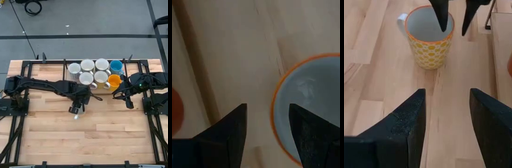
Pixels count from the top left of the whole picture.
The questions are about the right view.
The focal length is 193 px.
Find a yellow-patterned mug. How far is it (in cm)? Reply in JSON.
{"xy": [430, 50], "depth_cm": 32.3}
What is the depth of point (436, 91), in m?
0.374
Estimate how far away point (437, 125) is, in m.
0.341
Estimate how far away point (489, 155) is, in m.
0.080
